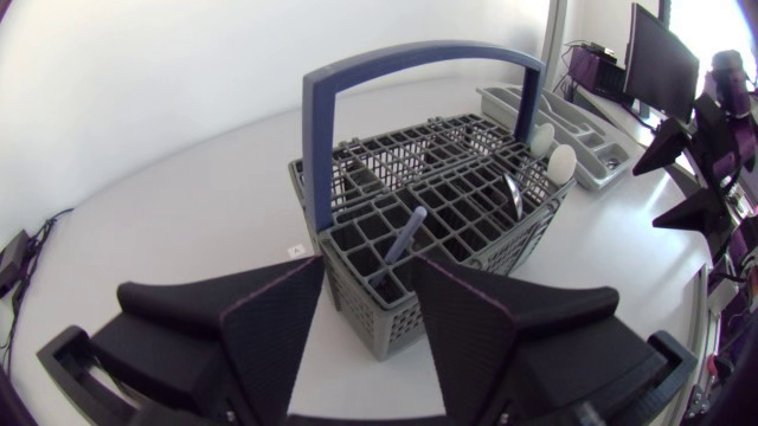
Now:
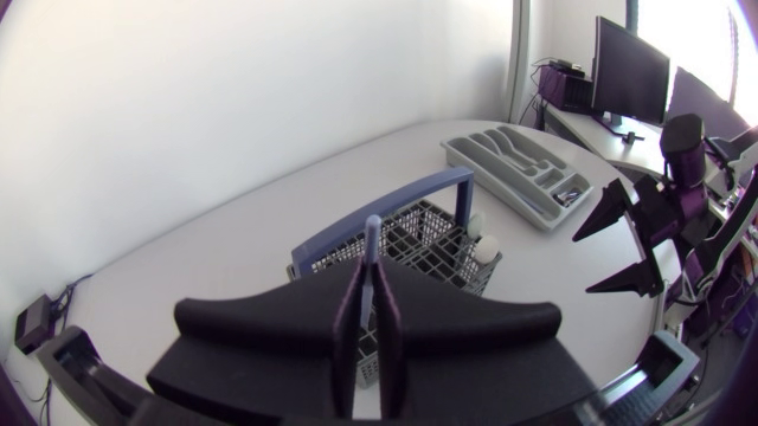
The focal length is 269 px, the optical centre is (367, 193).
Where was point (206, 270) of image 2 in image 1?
[192, 197]
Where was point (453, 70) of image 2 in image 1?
[486, 30]
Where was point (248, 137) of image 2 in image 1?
[262, 60]
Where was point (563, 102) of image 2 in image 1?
[594, 85]
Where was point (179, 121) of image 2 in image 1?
[188, 35]
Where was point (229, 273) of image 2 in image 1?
[217, 200]
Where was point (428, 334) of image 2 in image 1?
on the gripper
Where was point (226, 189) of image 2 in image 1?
[231, 117]
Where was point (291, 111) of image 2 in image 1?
[314, 38]
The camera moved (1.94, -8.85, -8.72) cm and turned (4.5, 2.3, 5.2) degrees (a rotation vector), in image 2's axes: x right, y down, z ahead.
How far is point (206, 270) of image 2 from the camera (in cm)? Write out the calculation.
In image 1: (192, 197)
Lens distortion: too large to triangulate
Depth by eye: about 43.4 cm
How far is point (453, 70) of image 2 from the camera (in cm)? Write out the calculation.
In image 1: (486, 30)
Lens distortion: too large to triangulate
Depth by eye: about 93.1 cm
